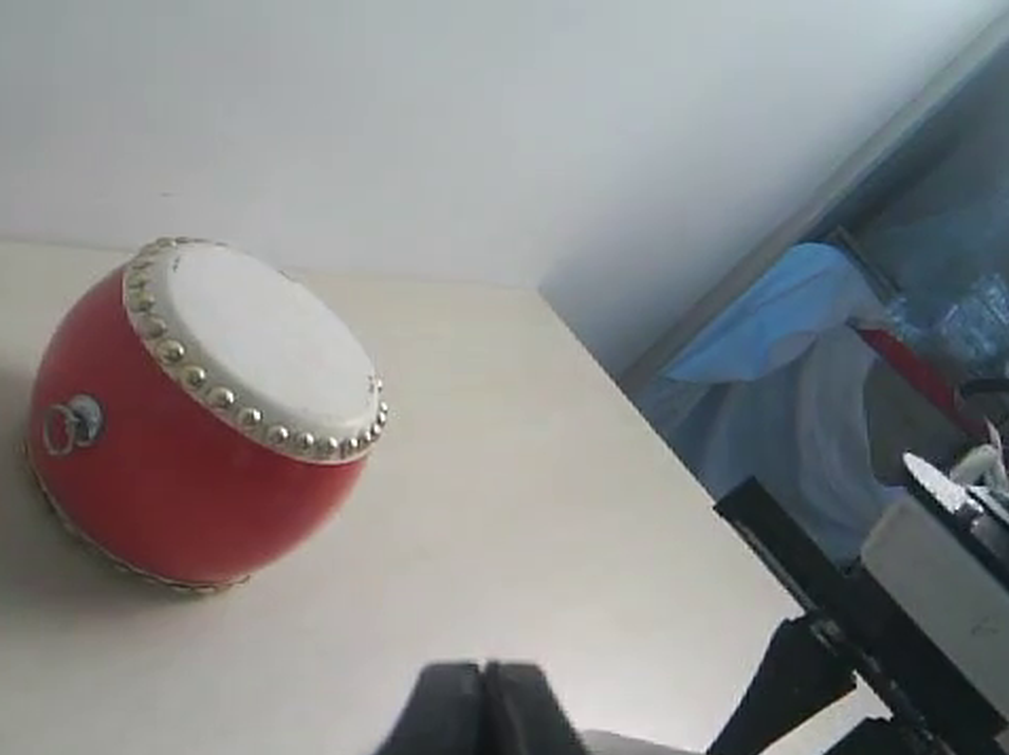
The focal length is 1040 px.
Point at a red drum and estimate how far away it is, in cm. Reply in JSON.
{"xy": [199, 424], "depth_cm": 38.7}
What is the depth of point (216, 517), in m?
0.41
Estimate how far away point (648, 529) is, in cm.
85.0
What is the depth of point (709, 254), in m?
1.35
